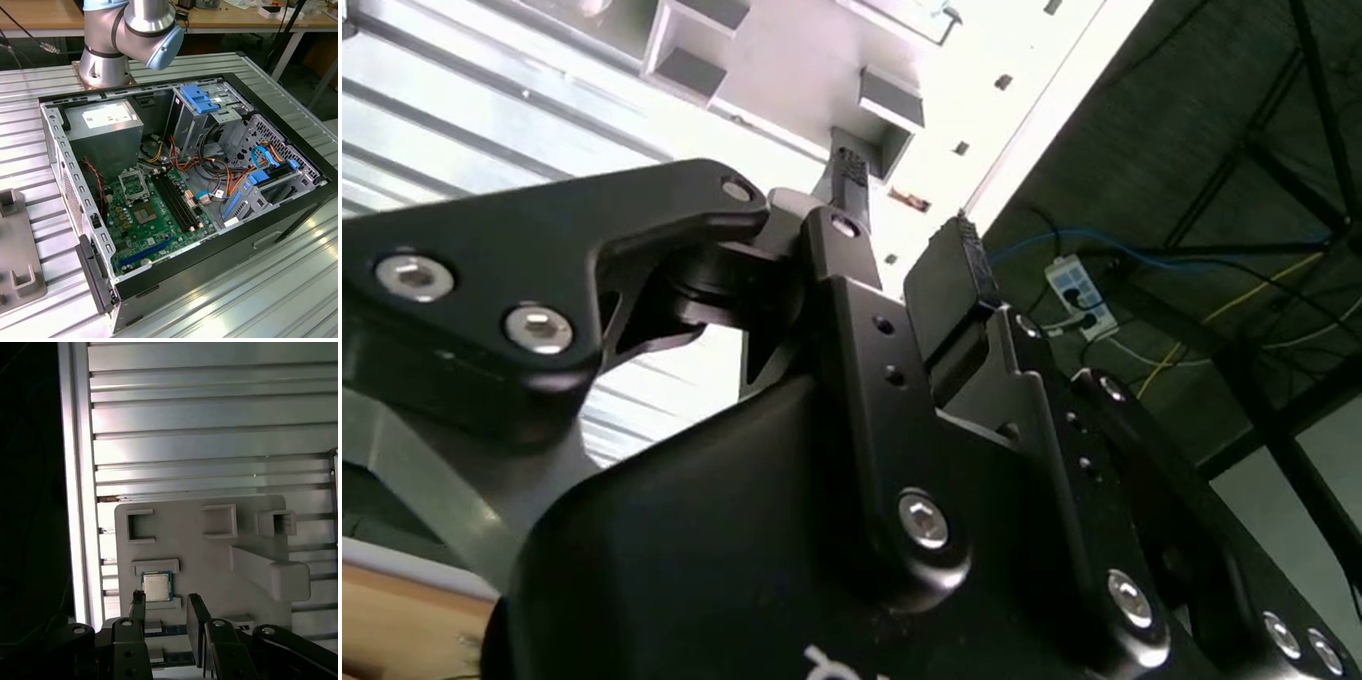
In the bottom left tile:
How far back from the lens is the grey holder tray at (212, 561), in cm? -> 35.4
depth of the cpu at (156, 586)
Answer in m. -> 0.335
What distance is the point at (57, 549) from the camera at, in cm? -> 115.4
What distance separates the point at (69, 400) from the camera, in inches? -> 13.7
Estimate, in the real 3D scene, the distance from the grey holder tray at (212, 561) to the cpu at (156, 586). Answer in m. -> 0.077
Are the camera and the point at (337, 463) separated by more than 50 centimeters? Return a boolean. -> False
